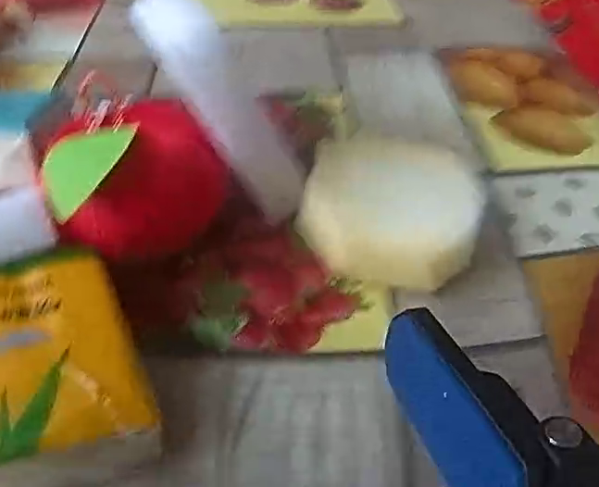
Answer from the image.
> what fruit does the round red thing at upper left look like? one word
apple
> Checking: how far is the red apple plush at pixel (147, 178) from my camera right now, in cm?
18.0cm.
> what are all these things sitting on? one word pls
table
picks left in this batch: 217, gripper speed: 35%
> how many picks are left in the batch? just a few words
217 picks
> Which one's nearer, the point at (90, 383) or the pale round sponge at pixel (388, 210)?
The point at (90, 383).
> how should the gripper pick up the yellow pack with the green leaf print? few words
gently, by its sides
